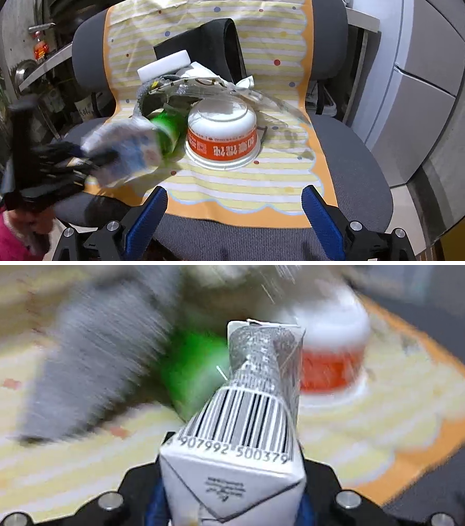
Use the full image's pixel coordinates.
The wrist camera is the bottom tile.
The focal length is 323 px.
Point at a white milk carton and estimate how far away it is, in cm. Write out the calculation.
Position in the image: (234, 480)
Endpoints: (161, 446), (302, 454)
Size in pixels = √((302 − 161)² + (454 − 446)²) = 141 px
Real size ≈ 3.9 cm
Depth = focal length × real size / size in pixels = 323 × 3.9 / 141 = 8.9 cm
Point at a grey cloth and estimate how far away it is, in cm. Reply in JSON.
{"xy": [93, 366], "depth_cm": 23.8}
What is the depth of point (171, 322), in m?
0.201
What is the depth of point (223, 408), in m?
0.099
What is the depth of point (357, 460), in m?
0.219
